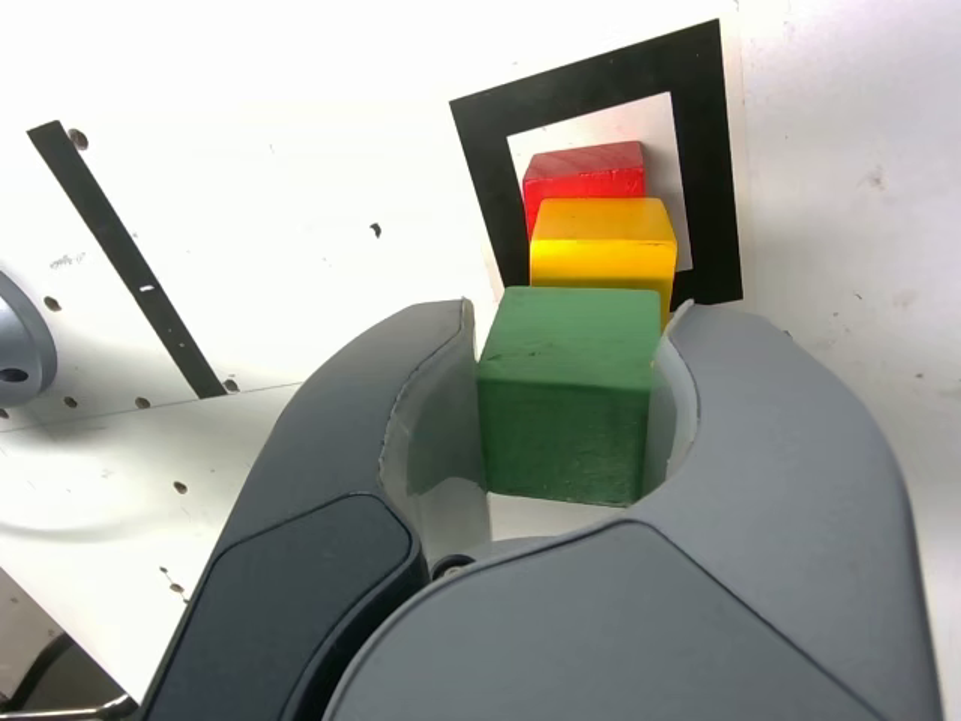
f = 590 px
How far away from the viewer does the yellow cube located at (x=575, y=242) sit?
6.4 inches
